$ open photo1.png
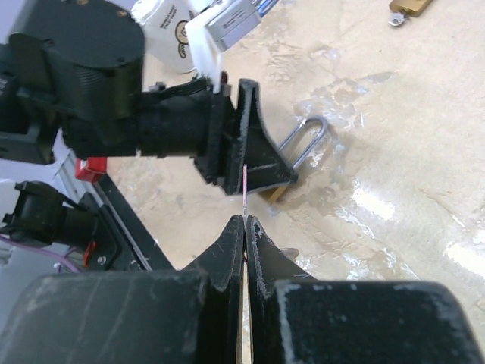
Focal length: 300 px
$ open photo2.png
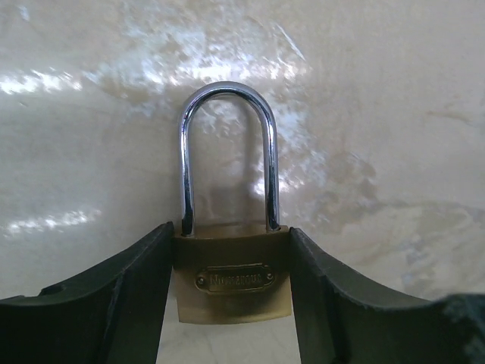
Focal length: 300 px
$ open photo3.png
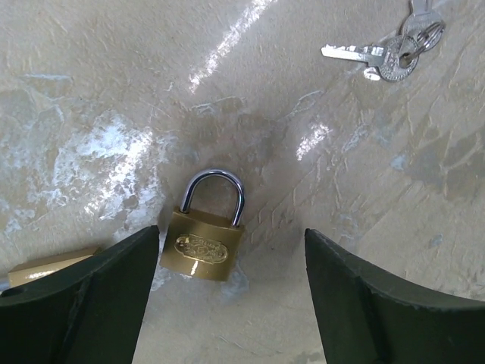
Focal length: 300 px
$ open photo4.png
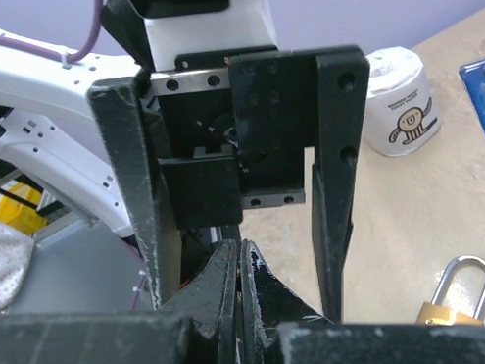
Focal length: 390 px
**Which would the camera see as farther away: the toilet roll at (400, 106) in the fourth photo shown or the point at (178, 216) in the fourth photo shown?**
the toilet roll at (400, 106) in the fourth photo shown

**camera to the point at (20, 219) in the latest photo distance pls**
2.616 meters

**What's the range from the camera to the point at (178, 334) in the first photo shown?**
0.030 meters

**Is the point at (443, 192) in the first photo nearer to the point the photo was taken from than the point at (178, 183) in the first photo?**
yes

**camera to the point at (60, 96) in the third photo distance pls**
0.135 meters

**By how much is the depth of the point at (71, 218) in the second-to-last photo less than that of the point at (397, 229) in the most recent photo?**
0.334 meters

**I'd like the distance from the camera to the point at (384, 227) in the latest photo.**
0.496 meters

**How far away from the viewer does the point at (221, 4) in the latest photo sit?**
0.166 meters

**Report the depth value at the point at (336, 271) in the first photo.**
0.278 meters

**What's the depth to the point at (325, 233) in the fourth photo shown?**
0.168 meters

